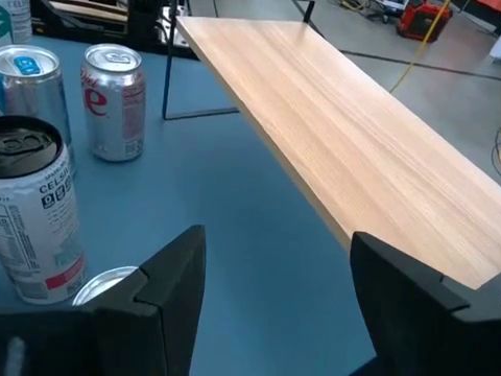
Q1. Break down the path from the hand to the blue-and-silver can located at column 25, row 72 into its three gripper-frame parts.
A1. Left 20.1 cm / up 4.9 cm / forward 20.0 cm.

Q2. Side of the silver can located at column 112, row 72 with respect to the end effector: left or right?
A2. Left.

Q3. What's the depth of the silver can located at column 112, row 72 in this frame?
A3. 33.8 cm.

